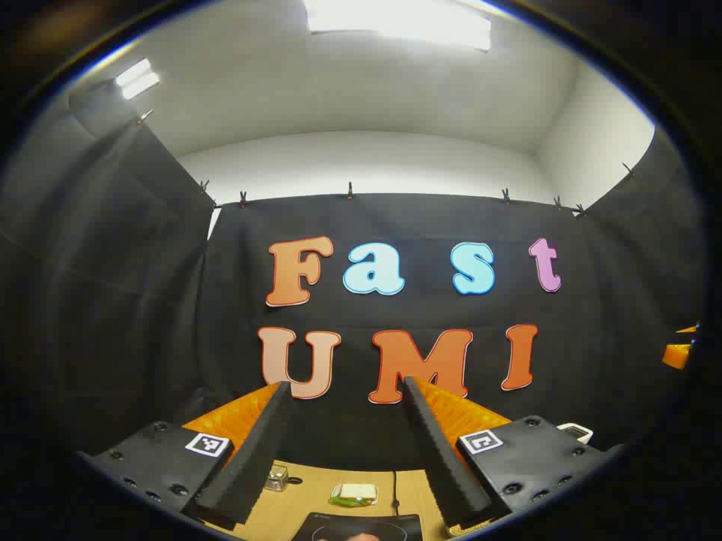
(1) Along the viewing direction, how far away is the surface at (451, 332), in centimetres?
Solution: It's roughly 72 centimeters from the lens.
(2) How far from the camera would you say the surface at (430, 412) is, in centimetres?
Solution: 9 centimeters, roughly.
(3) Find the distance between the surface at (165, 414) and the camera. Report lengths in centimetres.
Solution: Somewhere near 42 centimeters.
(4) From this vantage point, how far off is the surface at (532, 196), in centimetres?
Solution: 184 centimeters.
